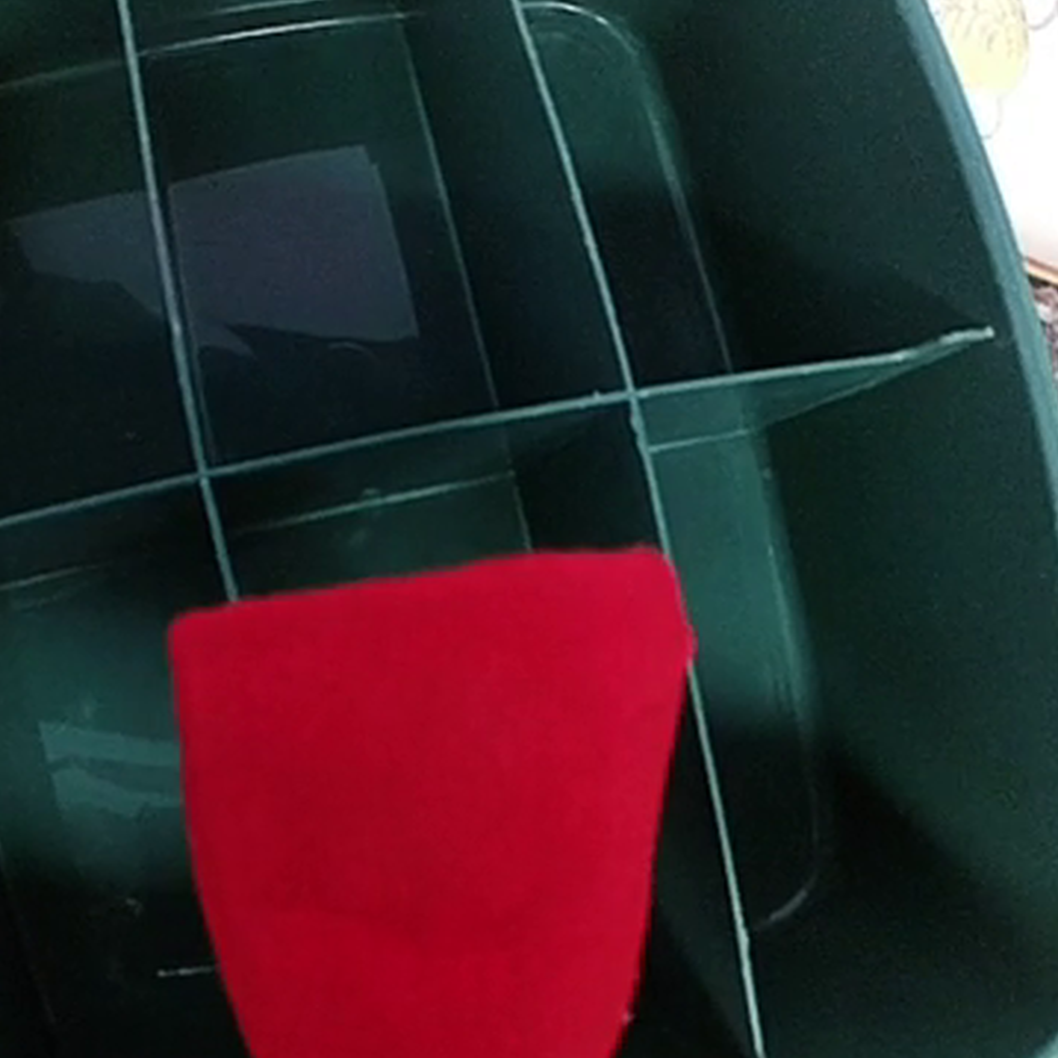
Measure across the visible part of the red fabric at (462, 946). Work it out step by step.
Real span ≈ 3.2 cm
Edges: (223, 968), (643, 931)
Span in pixels = √((643 - 223)² + (968 - 931)²) = 422 px
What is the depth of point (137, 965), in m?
0.182
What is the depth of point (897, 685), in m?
0.178
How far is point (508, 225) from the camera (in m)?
0.161
